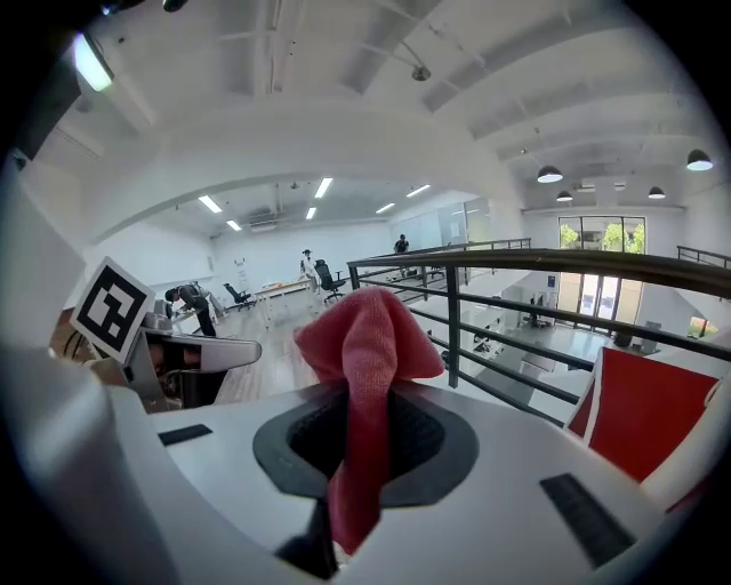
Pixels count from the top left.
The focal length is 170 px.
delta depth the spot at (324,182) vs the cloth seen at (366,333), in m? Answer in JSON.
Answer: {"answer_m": 3.406}
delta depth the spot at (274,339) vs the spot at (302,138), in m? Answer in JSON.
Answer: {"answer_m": 1.024}
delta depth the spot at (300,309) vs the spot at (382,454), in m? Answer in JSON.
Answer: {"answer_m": 4.145}
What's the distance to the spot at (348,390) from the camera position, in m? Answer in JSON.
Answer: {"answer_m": 0.086}
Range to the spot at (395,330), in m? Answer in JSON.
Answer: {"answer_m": 0.097}
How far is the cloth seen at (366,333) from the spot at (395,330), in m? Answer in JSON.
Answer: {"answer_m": 0.018}
